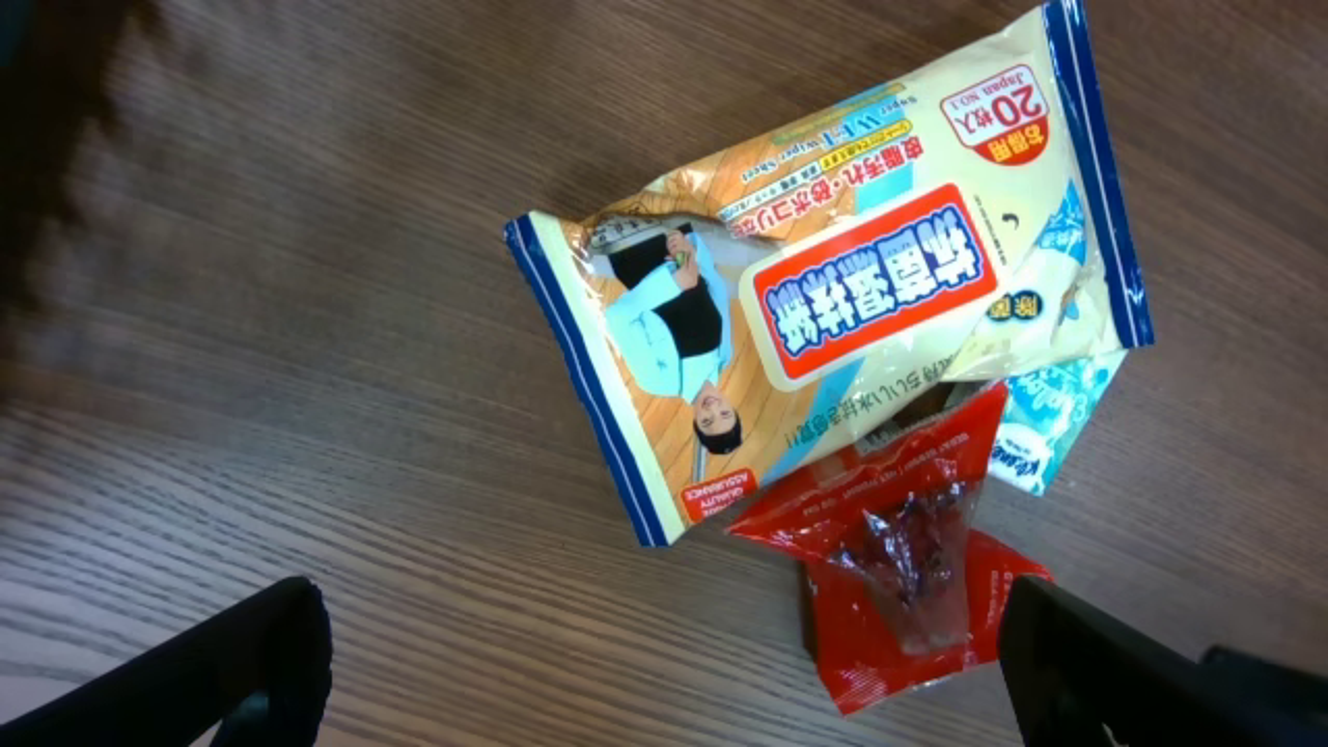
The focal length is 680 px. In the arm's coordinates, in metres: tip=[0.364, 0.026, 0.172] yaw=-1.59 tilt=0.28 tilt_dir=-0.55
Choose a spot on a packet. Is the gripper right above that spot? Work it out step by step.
Packet: pixel (777, 291)
Where the gripper would land: (601, 381)
Error right in the image ≈ 0.063 m
Error up in the image ≈ 0.031 m
Image right, in the arm's axes = (cos(yaw), sin(yaw)) = (cos(-1.59), sin(-1.59)) = (-0.019, -1.000)
Image up, in the arm's axes = (-sin(yaw), cos(yaw)) = (1.000, -0.019)
Move = error right * image right + error up * image up = 0.063 * (-0.019, -1.000) + 0.031 * (1.000, -0.019) = (0.030, -0.064) m
Goal = tip + move = (0.364, 0.026) + (0.030, -0.064) = (0.394, -0.038) m
Length of the move = sqrt(0.030^2 + (-0.064)^2) = 0.071 m
Lined up (within 0.02 m)? 0.071 >= 0.02, so no
